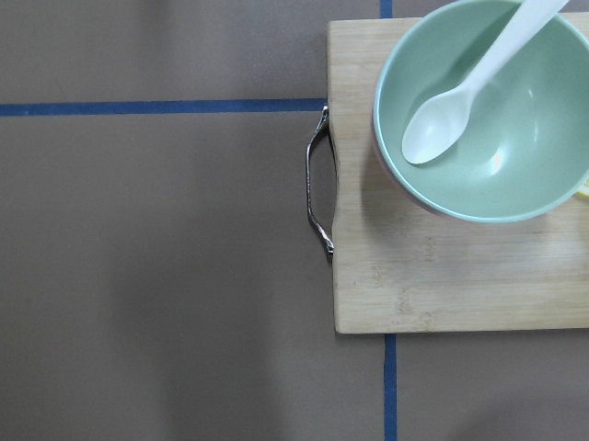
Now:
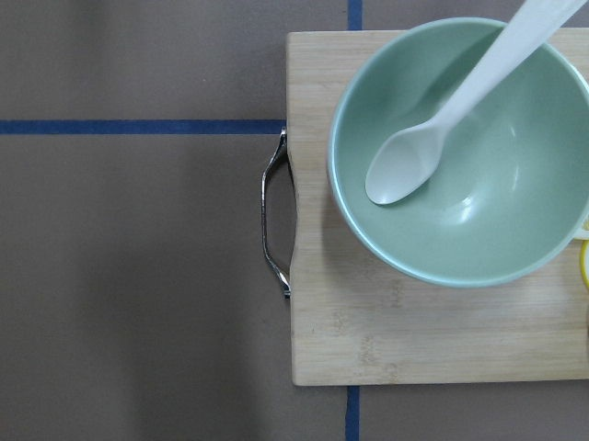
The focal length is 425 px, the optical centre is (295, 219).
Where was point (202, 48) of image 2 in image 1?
[252, 37]
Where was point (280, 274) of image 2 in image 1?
[323, 233]
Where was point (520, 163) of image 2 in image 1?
[538, 125]
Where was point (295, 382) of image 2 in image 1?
[339, 330]
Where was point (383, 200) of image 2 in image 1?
[418, 160]
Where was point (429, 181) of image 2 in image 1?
[457, 142]
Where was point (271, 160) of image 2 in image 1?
[314, 133]
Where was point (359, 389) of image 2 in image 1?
[396, 338]
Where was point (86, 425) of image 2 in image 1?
[149, 375]
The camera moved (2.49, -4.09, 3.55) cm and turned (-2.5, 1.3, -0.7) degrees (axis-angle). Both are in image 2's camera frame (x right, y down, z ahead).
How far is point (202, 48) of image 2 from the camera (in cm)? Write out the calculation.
In image 1: (252, 37)
Lens distortion: small
Corrected for the turn = (252, 37) rotated by (2.5, -1.3, 0.7) degrees = (244, 14)
Shift in x = 244 - 202 = 42 px
Pixels from centre = 244 - 295 = -51 px
Depth = (focal length · move right - pixels from centre · move ahead) / shift = (425 · 2.49 - (-51) · 3.55) / 42 = (1058.25 - (-181.05)) / 42 = 1239.3 / 42 = 29.5 cm
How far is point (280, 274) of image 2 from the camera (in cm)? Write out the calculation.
In image 1: (323, 233)
Lens distortion: small
Corrected for the turn = (323, 233) rotated by (2.5, -1.3, 0.7) degrees = (313, 215)
Shift in y = 215 - 274 = -59 px
Pixels from centre = 215 - 219 = -4 px
Depth = (focal length · move down - pixels from centre · move ahead) / shift = (425 · (-4.09) - (-4) · 3.55) / (-59) = (-1738.25 - (-14.2)) / (-59) = -1724.05 / (-59) = 29.2 cm
